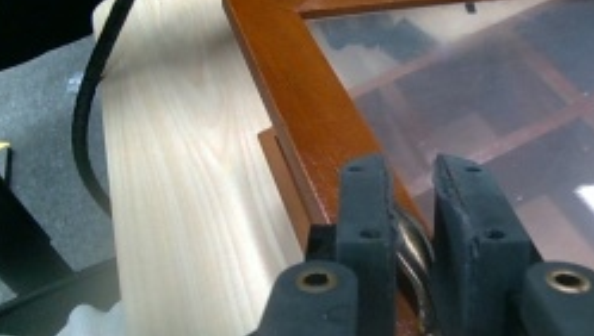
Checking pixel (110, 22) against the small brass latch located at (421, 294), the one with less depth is the small brass latch located at (421, 294).
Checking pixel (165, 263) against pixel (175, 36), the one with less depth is pixel (165, 263).
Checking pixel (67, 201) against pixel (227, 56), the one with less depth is pixel (227, 56).
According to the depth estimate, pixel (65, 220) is one hundred thirty-two centimetres from the camera.
